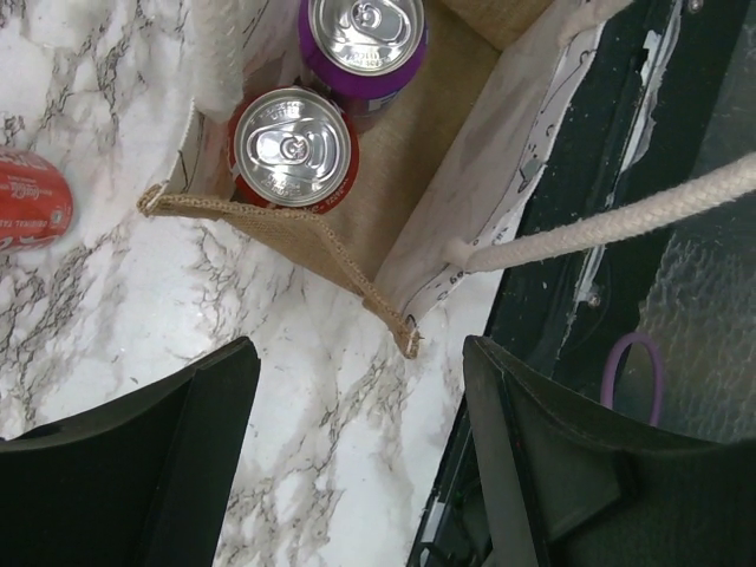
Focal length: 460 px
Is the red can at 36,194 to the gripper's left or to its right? left
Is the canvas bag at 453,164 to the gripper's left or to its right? right
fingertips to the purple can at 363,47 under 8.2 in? yes
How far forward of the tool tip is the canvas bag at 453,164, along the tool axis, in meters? ~0.188 m
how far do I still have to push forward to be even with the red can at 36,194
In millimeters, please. ~127 mm
